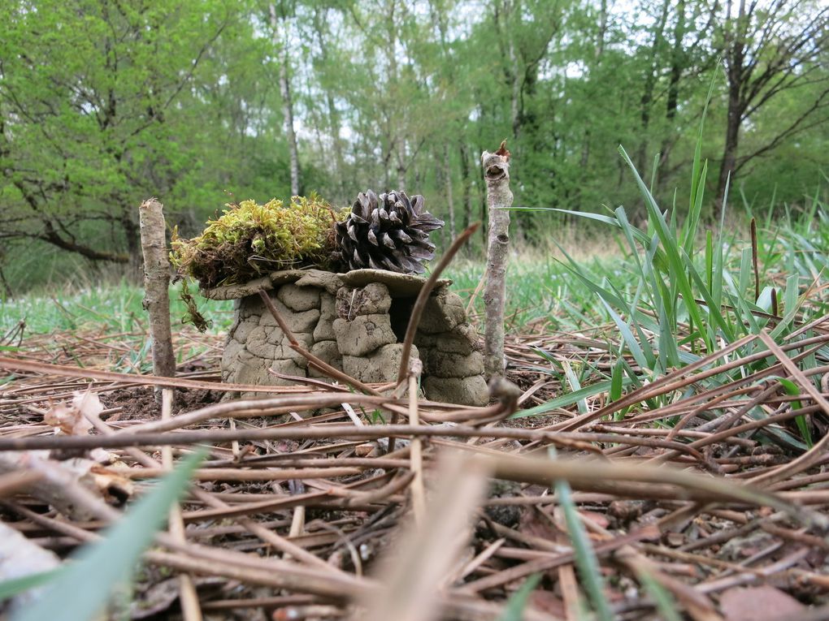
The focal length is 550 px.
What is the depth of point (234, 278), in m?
0.275
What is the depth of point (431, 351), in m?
0.281
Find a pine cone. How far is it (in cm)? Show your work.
Position in the image: (386, 234)
Opposite edges: (336, 238), (443, 224)
Span in the image = √((443 - 336)² + (238 - 224)²) = 108 px
True span ≈ 5.5 cm
Depth = focal length · true span / span in the image = 550 · 5.5 / 108 = 28.0 cm
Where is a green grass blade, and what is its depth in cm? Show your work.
Position in the image: (669, 250)
Opposite edges: (622, 148), (712, 349)
Span in the image = √((712 - 622)² + (349 - 148)²) = 220 px
True span ≈ 8.8 cm
Depth = focal length · true span / span in the image = 550 · 8.8 / 220 = 22.0 cm
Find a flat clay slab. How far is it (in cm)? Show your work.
Position in the image: (326, 282)
Opposite edges: (201, 291), (448, 279)
Span in the image = √((448 - 201)² + (291 - 279)²) = 247 px
True span ≈ 12.0 cm
Depth = focal length · true span / span in the image = 550 · 12.0 / 247 = 26.7 cm
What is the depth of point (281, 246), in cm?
27.3
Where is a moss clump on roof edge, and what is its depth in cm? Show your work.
Position in the image: (258, 242)
Opposite edges: (171, 261), (344, 217)
Span in the image = √((344 - 171)² + (261 - 217)²) = 179 px
True span ≈ 8.9 cm
Depth = focal length · true span / span in the image = 550 · 8.9 / 179 = 27.3 cm
